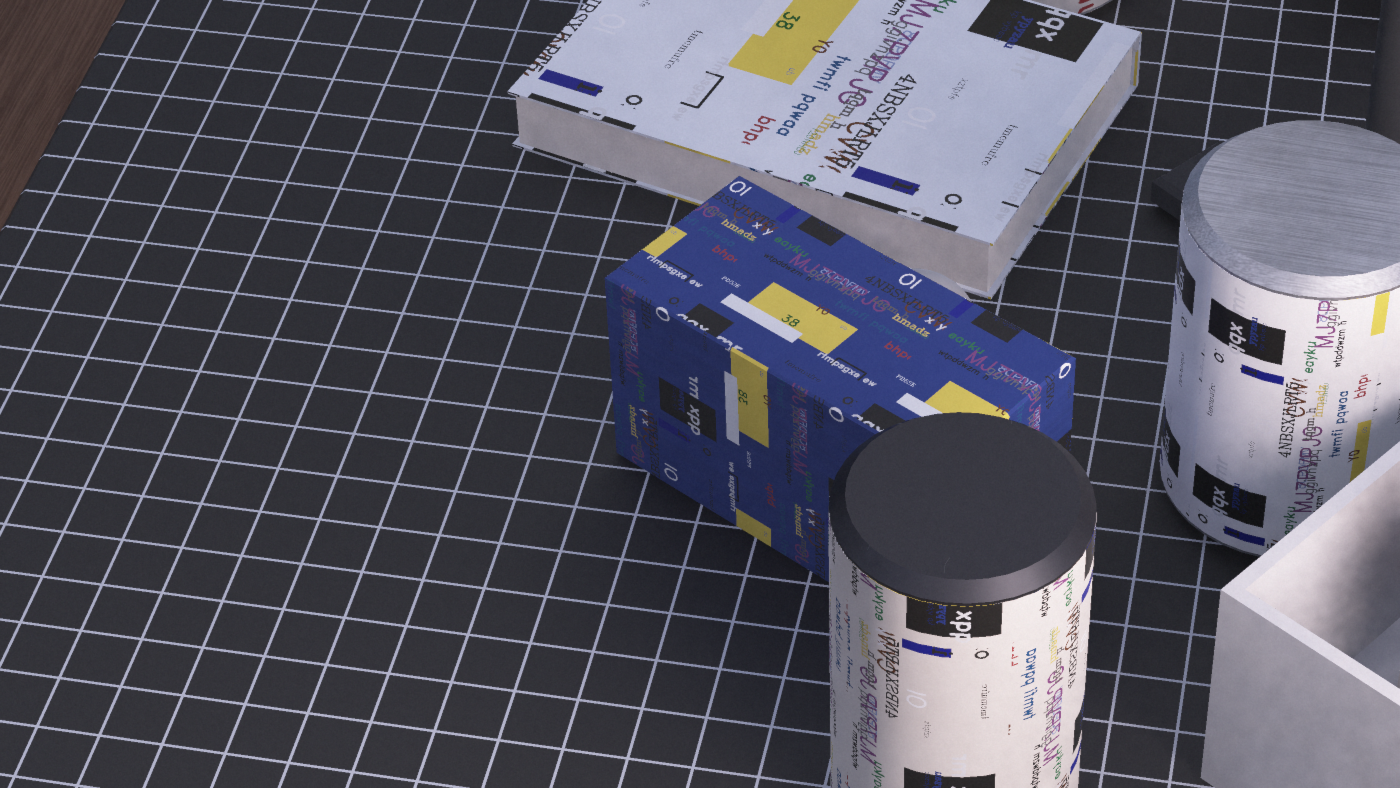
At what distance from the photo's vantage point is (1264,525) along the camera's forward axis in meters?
0.976

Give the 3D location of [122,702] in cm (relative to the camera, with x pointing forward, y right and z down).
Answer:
(96.4, -16.3, 8.7)

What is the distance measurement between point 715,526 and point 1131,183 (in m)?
0.203

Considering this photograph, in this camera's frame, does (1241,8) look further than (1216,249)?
Yes

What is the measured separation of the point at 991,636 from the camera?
83.0 cm

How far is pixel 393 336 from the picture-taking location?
1071mm

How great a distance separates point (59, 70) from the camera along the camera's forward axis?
254.1cm

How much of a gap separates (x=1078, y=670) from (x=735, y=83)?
31.9cm

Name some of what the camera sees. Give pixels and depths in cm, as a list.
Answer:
- box (798, 362): 95.1 cm

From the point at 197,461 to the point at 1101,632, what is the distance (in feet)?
0.909

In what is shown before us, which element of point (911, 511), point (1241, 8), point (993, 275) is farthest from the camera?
point (1241, 8)

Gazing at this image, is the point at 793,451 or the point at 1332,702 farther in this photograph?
the point at 793,451

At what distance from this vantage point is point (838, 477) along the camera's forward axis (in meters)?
0.852

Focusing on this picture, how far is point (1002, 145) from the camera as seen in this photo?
109.3cm

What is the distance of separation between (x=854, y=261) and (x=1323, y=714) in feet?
0.647

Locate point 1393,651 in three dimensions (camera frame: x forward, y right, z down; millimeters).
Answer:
(959, 194, 72)

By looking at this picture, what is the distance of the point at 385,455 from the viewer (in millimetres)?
1033

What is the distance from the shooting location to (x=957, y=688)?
2.764ft
